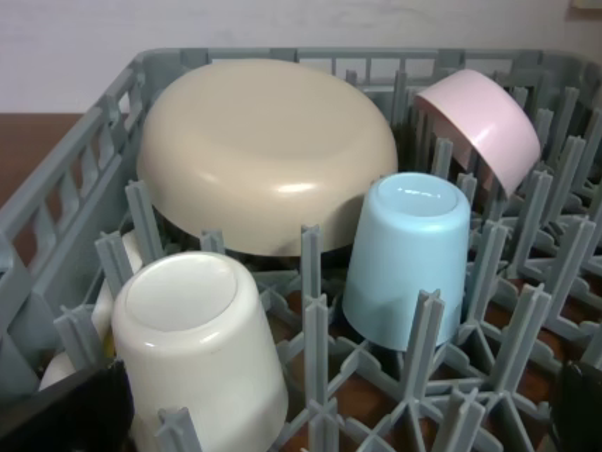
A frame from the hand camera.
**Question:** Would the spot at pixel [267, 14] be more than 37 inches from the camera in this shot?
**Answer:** No

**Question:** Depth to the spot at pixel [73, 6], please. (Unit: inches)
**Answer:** It's about 21.1 inches away.

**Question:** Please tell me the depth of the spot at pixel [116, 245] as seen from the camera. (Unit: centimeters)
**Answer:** Close to 10.6 centimeters.

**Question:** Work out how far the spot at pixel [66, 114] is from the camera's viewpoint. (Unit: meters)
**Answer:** That's 0.549 meters.

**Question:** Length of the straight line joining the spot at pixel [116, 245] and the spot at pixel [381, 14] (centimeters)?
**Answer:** About 52.1 centimeters apart.

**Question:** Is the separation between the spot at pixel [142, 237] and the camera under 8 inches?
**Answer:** Yes

